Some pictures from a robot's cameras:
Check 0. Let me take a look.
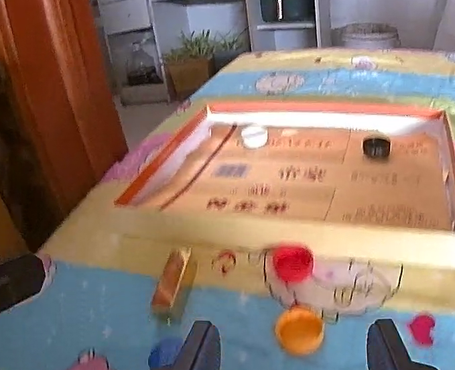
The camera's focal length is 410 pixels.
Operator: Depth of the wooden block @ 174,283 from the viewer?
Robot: Approximately 29.3 cm.
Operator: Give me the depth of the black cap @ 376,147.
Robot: Approximately 40.8 cm.
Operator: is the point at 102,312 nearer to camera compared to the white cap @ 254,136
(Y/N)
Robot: Y.
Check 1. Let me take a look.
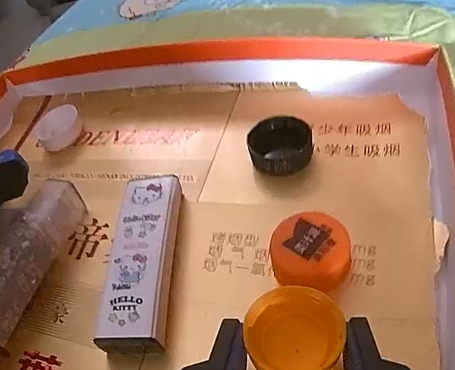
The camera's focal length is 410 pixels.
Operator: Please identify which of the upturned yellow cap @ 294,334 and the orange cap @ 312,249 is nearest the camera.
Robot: The upturned yellow cap.
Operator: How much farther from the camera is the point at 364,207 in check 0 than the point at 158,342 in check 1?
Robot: 20.2 cm.
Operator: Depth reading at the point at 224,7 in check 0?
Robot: Approximately 208.6 cm.
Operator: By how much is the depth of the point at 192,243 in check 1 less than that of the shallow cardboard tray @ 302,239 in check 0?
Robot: 13.5 cm.
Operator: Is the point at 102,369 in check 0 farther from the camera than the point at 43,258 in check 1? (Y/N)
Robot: Y.
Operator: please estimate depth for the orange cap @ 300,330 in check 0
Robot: Approximately 24.7 cm.
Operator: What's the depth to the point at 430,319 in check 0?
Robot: Approximately 23.8 cm.
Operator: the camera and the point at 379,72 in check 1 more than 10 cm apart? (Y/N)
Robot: Y.
